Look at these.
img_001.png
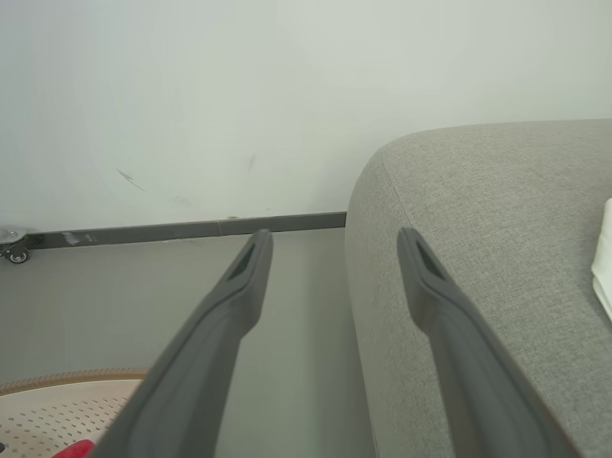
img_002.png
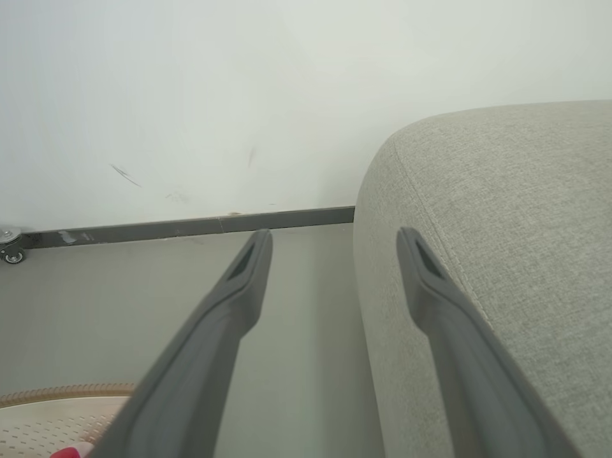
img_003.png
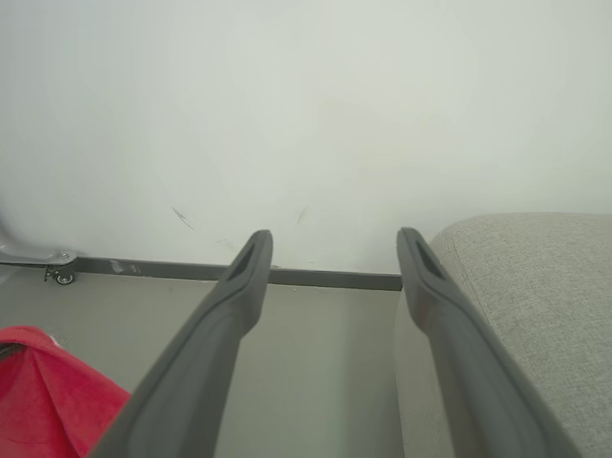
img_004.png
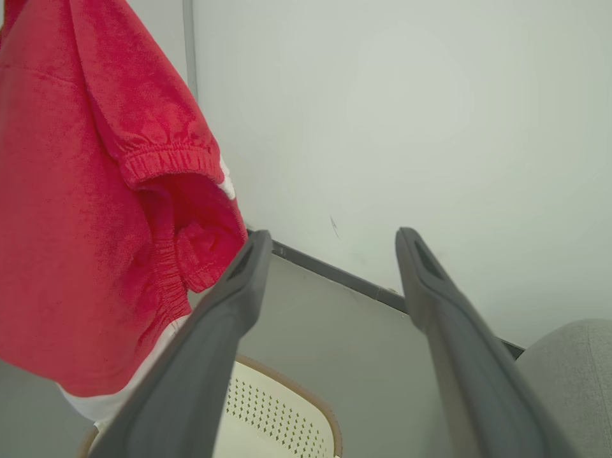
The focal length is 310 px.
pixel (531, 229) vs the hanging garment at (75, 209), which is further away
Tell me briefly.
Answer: That would be pixel (531, 229).
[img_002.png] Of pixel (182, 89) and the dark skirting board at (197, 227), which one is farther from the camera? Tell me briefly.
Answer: the dark skirting board at (197, 227)
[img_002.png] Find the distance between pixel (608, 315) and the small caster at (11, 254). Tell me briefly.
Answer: It comes to 1031 mm.
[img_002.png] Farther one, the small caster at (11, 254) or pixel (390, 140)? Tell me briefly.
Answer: Looks like the small caster at (11, 254).
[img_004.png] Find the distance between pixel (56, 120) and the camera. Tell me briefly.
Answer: The depth is 161 mm.
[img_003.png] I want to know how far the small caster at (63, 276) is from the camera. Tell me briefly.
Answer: Close to 798 mm.
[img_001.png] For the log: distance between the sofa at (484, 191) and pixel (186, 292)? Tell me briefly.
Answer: ~604 mm
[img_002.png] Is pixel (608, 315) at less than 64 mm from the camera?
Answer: no
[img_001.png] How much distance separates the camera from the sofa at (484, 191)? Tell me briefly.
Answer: 269 mm.
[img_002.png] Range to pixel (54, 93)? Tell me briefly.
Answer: The depth is 556 mm.
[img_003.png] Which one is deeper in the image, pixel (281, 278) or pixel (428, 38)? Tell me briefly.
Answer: Pixel (281, 278) is the farther one.
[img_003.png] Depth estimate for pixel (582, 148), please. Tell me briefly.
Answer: That's 530 mm.
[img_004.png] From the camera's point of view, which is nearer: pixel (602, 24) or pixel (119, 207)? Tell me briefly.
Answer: Pixel (119, 207) is closer.
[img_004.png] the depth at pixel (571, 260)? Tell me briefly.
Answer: Close to 596 mm.
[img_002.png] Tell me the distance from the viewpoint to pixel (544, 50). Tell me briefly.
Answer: Somewhere near 518 mm.
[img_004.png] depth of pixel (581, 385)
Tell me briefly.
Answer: About 333 mm from the camera.
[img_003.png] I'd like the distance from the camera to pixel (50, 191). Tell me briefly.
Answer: Its depth is about 723 mm.
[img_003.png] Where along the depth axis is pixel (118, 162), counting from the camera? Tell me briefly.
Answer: I'd estimate 661 mm.
